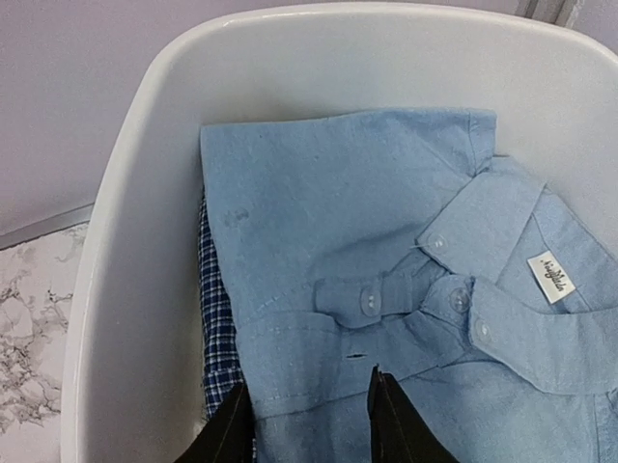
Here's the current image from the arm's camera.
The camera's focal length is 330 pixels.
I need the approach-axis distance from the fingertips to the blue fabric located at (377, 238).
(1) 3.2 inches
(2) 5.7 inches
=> 1
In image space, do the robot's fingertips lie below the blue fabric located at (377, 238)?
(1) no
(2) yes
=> 2
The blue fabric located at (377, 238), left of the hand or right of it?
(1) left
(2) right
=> 2
